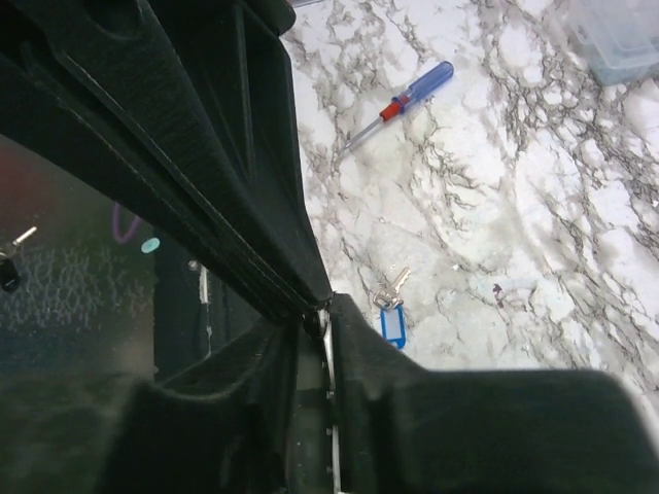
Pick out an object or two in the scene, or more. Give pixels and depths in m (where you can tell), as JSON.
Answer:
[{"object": "blue tag", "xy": [391, 312], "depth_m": 0.411}, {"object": "thin metal strip", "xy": [336, 459]}, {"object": "clear plastic box", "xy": [618, 35]}]

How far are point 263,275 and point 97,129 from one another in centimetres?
4.6

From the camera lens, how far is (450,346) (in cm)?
39.1

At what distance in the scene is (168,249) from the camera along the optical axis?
1.571 feet

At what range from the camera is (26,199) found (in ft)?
1.78

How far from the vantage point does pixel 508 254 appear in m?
0.42

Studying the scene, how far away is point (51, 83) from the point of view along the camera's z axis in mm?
71

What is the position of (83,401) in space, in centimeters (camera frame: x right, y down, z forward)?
(-2.1, 1.3, 3.3)

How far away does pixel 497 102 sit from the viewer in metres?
0.50

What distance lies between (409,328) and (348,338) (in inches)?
12.61

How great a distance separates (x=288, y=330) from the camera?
4.26 inches

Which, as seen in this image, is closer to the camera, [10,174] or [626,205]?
[626,205]

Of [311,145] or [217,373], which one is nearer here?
[217,373]

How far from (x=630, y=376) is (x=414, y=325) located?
0.642ft

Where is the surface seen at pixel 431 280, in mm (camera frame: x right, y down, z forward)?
(103, 32, 421)

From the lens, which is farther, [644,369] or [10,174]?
[10,174]

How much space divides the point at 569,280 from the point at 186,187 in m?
0.42

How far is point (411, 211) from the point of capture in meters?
0.46
